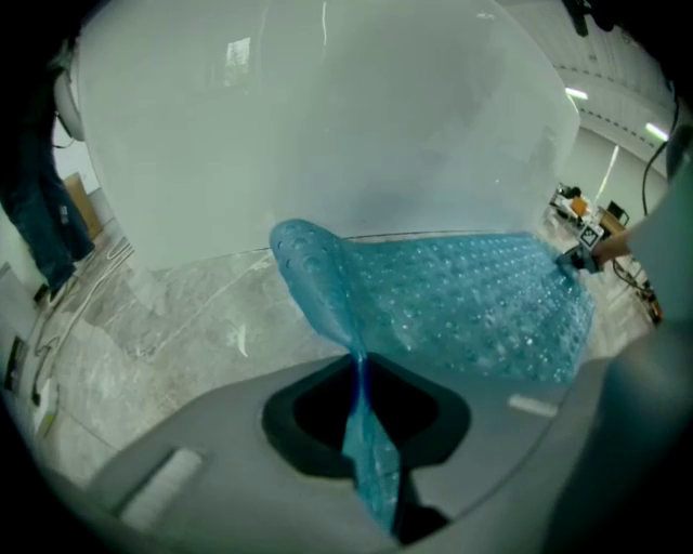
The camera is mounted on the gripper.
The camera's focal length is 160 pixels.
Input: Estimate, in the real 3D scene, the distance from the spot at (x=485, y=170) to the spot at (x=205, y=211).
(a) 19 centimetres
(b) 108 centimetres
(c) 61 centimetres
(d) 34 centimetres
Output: c
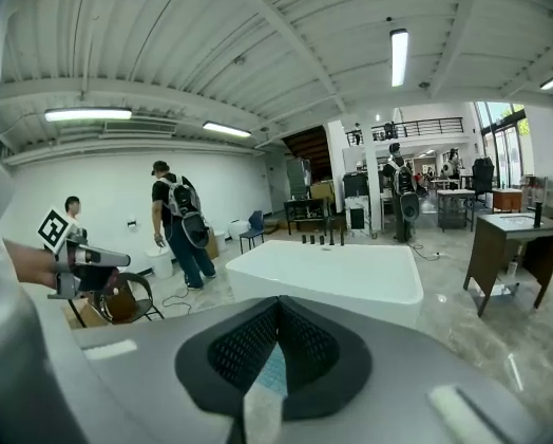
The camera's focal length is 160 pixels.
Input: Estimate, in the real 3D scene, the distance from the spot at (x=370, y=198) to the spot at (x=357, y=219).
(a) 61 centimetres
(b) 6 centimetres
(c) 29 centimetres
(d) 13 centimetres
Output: a
